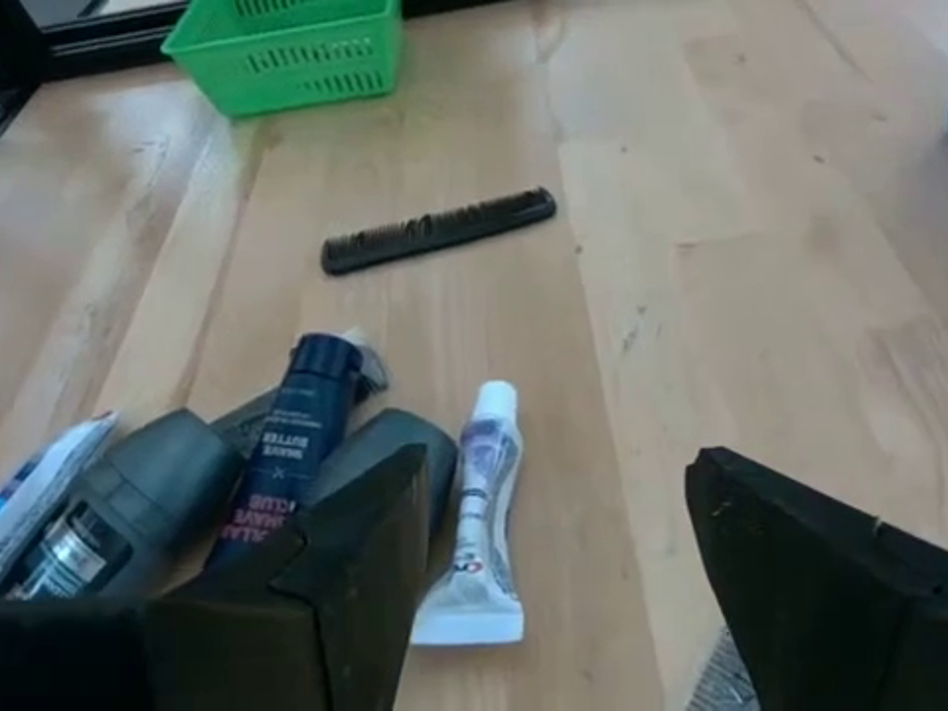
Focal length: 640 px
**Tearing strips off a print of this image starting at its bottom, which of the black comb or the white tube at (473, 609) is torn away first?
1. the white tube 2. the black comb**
1

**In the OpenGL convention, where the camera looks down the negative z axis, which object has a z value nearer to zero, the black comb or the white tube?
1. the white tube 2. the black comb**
1

